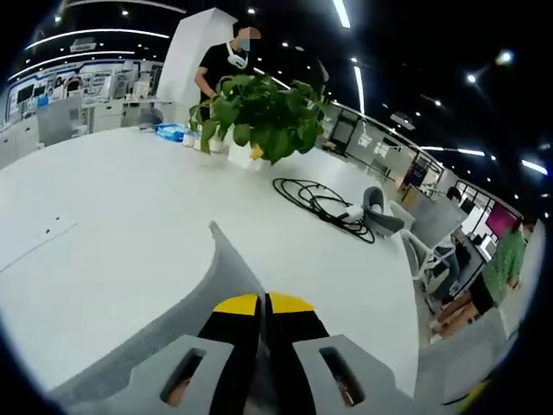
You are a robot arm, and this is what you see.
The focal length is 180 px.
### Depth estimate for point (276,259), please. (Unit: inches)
Roughly 10.7 inches from the viewpoint.

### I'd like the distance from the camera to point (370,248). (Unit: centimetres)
That's 39.0 centimetres.

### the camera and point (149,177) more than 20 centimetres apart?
yes

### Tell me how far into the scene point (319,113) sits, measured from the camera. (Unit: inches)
Around 18.3 inches.

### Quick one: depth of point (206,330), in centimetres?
6.6 centimetres.

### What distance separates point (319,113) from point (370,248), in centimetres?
The distance is about 39.4 centimetres.

